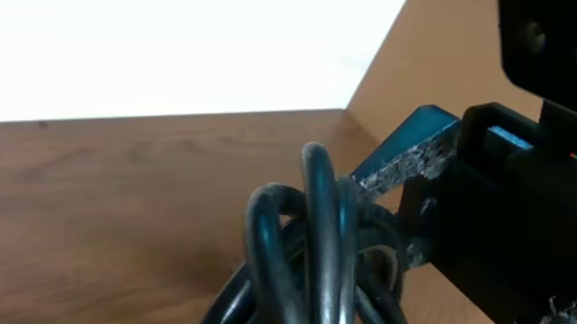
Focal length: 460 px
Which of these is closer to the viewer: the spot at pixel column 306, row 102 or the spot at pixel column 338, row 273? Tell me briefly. The spot at pixel column 338, row 273 sits closer.
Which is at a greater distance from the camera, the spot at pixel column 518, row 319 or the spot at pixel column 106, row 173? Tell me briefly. The spot at pixel column 106, row 173 is deeper.
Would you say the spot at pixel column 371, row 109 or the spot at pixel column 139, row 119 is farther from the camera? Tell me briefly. The spot at pixel column 371, row 109, it's more distant.
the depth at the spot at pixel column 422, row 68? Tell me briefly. I'd say 0.950 meters.
